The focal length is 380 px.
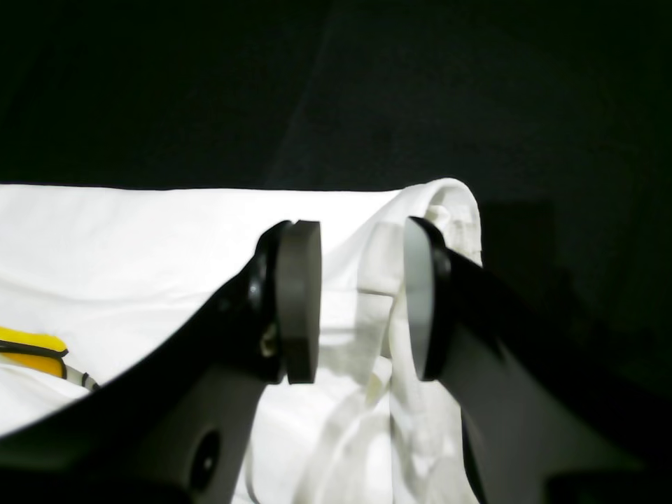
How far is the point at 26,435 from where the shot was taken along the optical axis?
0.05 metres

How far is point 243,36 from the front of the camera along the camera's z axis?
28.0cm

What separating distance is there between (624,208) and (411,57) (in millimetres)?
166

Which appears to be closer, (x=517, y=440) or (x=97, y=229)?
(x=517, y=440)

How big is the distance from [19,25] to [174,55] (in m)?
0.14

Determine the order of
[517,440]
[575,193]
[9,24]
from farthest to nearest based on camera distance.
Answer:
[9,24], [575,193], [517,440]

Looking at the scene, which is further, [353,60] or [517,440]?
[353,60]

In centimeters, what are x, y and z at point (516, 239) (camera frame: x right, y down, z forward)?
(11.0, -0.8, 22.7)

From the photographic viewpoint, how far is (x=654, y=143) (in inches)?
8.81

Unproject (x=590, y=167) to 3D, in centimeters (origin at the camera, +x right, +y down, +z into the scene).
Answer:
(15.7, -5.2, 22.7)

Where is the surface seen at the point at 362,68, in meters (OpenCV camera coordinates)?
(0.018, -0.125, 0.261)

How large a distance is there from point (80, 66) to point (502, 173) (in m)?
0.32

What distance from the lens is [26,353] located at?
25.7cm

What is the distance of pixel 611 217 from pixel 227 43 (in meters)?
0.28

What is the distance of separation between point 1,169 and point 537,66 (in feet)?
1.26

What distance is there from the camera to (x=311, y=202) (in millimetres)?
248

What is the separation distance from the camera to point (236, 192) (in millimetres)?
259

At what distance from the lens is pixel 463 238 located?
224 millimetres

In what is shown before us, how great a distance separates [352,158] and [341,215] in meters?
0.04

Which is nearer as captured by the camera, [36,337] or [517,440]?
[517,440]

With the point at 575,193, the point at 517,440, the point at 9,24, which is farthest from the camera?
the point at 9,24

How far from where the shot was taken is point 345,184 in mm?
249

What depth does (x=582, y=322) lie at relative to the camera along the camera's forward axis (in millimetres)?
213
